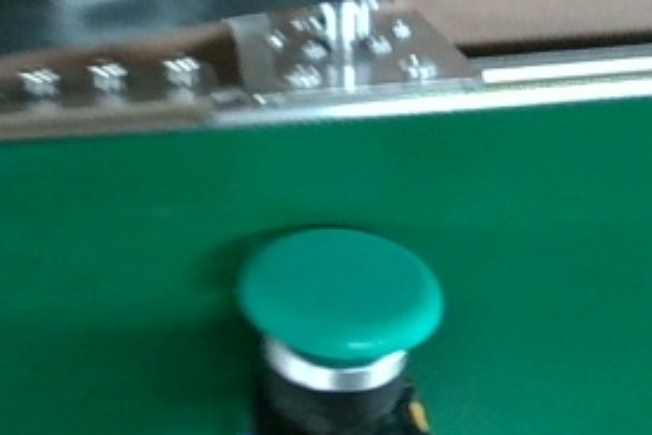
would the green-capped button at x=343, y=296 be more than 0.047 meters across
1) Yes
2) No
2
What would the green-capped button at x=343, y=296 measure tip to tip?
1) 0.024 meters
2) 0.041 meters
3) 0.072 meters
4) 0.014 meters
2
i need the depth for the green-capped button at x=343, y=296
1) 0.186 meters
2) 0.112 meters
1
